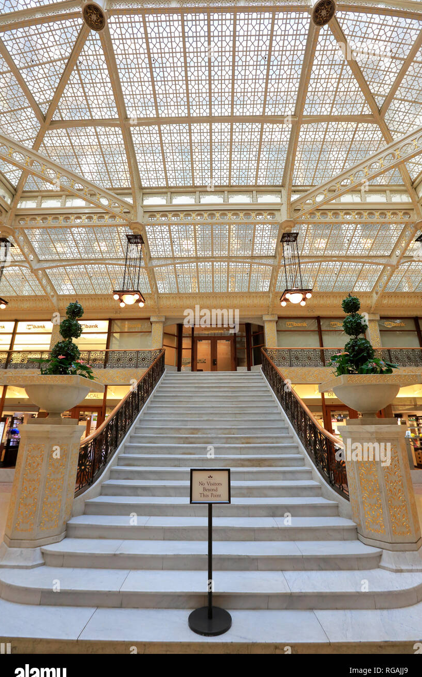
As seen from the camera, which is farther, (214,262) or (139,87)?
(214,262)

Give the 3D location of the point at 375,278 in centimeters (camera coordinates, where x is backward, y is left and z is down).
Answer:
(-1338, -688, -249)

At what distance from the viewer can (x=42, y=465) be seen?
334 centimetres

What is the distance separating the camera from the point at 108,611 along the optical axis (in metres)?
2.45

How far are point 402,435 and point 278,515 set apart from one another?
1.69 meters

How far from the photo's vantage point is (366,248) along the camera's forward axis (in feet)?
39.9

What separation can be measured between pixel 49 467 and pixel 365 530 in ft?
11.0

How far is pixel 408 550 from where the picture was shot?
2.97 metres

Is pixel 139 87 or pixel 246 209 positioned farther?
pixel 246 209

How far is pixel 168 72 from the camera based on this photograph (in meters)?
8.25

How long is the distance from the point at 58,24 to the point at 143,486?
9889 millimetres

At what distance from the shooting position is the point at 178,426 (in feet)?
20.3

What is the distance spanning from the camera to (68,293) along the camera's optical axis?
1398cm

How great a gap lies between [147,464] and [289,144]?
957cm

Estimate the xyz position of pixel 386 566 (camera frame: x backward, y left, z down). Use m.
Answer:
(-2.90, -1.61, 2.09)

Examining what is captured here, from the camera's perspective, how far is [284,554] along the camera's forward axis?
9.72ft

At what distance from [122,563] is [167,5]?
9.90m

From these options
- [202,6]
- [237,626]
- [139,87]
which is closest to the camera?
[237,626]

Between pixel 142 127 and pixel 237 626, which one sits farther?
pixel 142 127

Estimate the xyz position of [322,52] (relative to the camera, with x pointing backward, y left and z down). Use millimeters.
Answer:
(-7912, -2711, -6988)

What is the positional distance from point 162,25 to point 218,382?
28.7 ft

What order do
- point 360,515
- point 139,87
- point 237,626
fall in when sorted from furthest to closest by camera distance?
1. point 139,87
2. point 360,515
3. point 237,626
